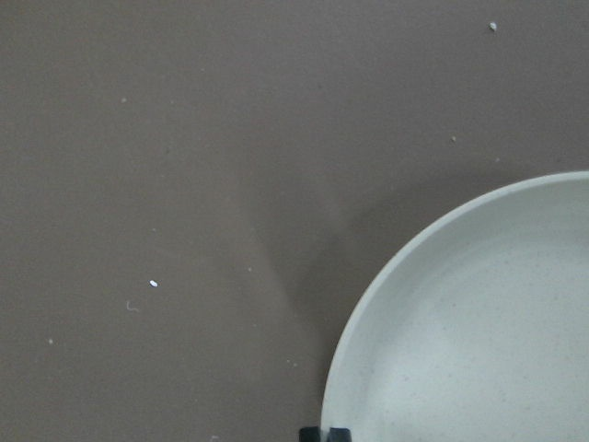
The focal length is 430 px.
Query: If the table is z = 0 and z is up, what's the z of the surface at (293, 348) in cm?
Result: 0 centimetres
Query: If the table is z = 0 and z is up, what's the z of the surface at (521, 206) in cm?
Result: 2 centimetres
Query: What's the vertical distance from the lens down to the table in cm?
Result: 17 centimetres
